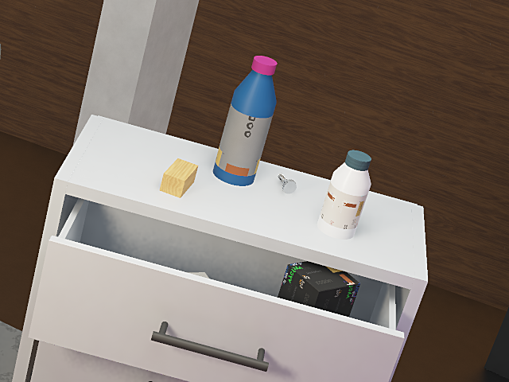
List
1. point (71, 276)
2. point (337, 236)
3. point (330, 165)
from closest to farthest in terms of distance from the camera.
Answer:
1. point (71, 276)
2. point (337, 236)
3. point (330, 165)

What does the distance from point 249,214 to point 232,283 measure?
14.4cm

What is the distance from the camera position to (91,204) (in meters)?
1.624

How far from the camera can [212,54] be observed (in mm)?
4420

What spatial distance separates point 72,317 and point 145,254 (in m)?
0.221

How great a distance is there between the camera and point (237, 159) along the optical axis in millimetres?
1594

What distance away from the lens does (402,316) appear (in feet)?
5.032

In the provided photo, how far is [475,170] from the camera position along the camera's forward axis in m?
4.340

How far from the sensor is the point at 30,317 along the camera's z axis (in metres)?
1.586

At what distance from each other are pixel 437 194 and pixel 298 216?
289.3 cm

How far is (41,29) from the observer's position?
455.0 centimetres

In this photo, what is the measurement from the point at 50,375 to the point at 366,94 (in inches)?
112.71

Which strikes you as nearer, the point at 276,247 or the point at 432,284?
the point at 276,247

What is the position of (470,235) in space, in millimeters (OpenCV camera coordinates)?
(770, 157, 4435)

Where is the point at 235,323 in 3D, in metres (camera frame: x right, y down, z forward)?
(-0.021, 0.152, 1.430)

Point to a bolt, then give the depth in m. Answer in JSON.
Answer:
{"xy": [287, 184], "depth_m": 1.619}

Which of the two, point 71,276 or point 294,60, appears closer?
point 71,276

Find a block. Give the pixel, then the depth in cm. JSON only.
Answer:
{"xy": [178, 177], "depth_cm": 153.1}

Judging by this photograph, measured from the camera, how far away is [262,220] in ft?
5.062
